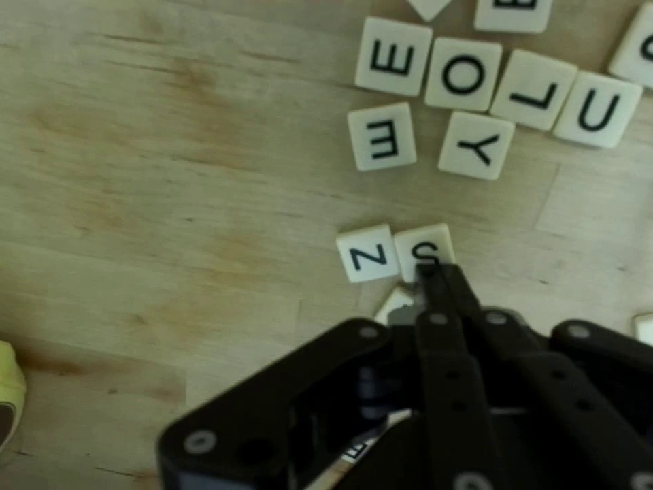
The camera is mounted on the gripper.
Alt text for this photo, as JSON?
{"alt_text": "A black robotic gripper reaching over cream letter tiles scattered on a light wooden surface"}
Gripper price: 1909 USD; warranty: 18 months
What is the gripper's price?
1909 USD
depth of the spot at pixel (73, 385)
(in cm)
22.3cm
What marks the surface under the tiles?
It has a pale wood grain with brownish patches and small dark streaks.
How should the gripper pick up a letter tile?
Grip it gently by opposite edges and lift straight up, so as not to knock the neighbouring tiles.
